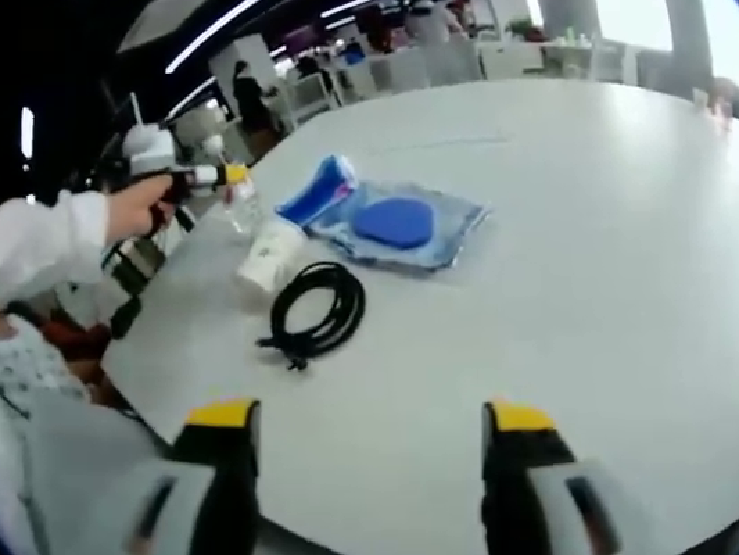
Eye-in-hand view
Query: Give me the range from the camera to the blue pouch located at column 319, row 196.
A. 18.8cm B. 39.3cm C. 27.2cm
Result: B. 39.3cm
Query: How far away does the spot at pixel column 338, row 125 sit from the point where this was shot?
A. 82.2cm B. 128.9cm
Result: A. 82.2cm
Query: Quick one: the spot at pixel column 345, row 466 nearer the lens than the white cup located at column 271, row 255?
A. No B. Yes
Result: B. Yes
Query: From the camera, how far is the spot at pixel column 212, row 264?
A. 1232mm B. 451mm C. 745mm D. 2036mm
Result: B. 451mm
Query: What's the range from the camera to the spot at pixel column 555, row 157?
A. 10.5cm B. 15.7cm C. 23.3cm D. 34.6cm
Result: D. 34.6cm
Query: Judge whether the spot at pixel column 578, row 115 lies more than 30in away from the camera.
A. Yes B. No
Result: B. No
